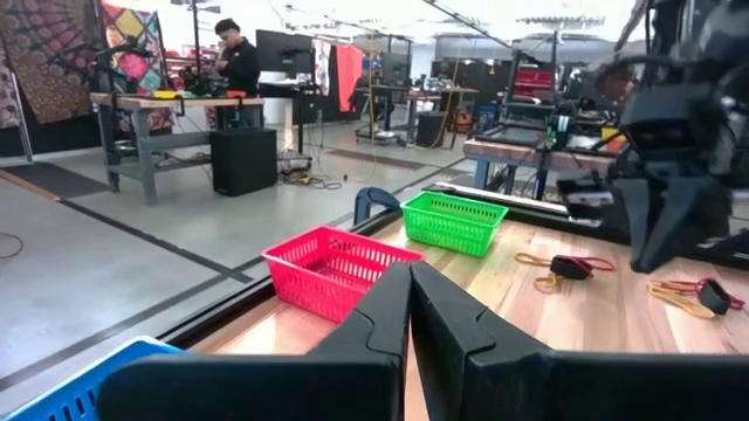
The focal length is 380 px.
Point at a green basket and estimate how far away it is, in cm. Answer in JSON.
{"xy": [453, 222], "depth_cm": 56.7}
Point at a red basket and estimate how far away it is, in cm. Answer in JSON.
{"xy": [325, 264], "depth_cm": 48.8}
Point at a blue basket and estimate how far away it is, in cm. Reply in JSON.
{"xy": [82, 391], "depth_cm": 23.5}
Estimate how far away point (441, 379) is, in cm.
7.3
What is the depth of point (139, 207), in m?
3.08
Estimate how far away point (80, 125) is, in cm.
419.9
